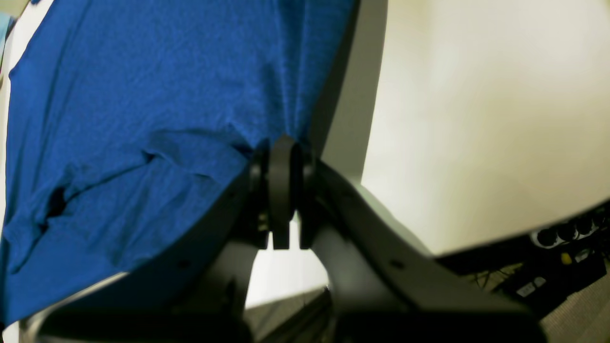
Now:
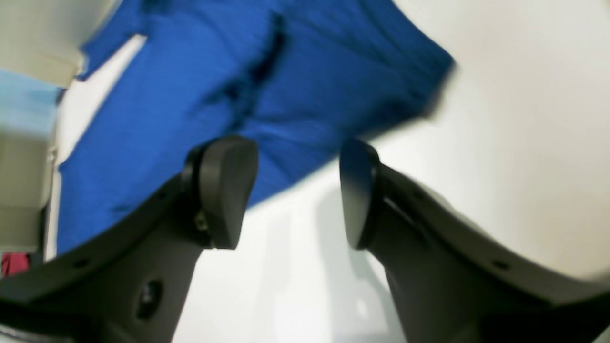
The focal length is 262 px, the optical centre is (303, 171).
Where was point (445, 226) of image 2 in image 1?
on the gripper
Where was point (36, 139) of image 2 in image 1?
out of view
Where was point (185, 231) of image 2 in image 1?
on the gripper
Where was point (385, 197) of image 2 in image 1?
on the gripper
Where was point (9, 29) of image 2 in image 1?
out of view
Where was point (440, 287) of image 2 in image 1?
on the gripper
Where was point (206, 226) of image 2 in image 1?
on the gripper
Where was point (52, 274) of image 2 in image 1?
on the gripper
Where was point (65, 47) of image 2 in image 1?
out of view
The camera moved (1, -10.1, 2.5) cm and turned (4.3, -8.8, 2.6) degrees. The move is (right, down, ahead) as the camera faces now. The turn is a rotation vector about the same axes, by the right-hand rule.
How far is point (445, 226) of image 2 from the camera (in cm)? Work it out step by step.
In image 1: it moves with the camera, so can't triangulate
Estimated depth ≈ 6.5 cm
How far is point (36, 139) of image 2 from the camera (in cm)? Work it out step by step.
In image 1: out of view, so can't triangulate
Estimated depth ≈ 66.2 cm
